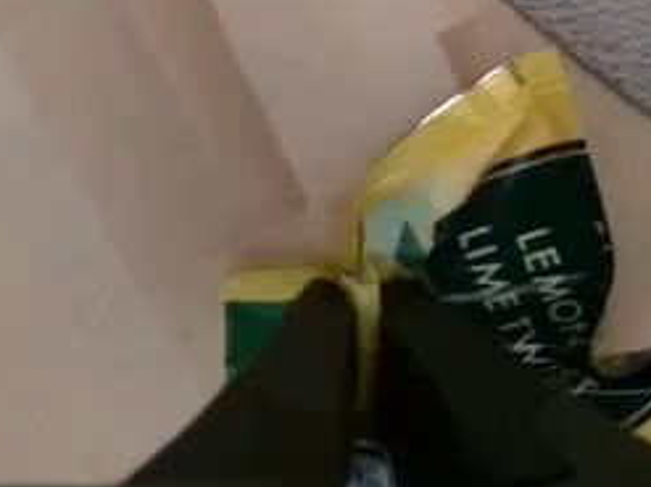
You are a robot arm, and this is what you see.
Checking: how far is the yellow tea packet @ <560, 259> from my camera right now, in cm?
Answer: The range from the camera to the yellow tea packet @ <560, 259> is 8.9 cm.
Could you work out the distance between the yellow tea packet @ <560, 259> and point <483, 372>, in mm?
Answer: The distance from the yellow tea packet @ <560, 259> to point <483, 372> is 17 mm.
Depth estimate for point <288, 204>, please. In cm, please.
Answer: Point <288, 204> sits 8.6 cm from the camera.
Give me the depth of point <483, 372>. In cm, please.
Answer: The camera is separated from point <483, 372> by 7.9 cm.
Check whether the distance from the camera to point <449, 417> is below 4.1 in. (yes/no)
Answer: Yes
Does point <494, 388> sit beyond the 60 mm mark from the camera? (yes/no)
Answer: Yes
